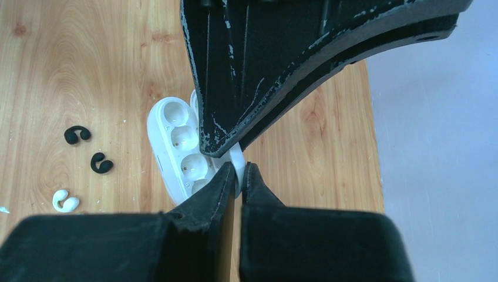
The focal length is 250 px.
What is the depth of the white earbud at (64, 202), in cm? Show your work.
Real span ≈ 2.9 cm
Opposite edges: (53, 195), (74, 209)
Span in the image = √((74 - 53)² + (209 - 195)²) = 25 px
Depth = focal length × real span / span in the image = 250 × 2.9 / 25 = 29.0 cm
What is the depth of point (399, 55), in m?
0.477
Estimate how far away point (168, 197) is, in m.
0.344
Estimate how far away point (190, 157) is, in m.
0.141
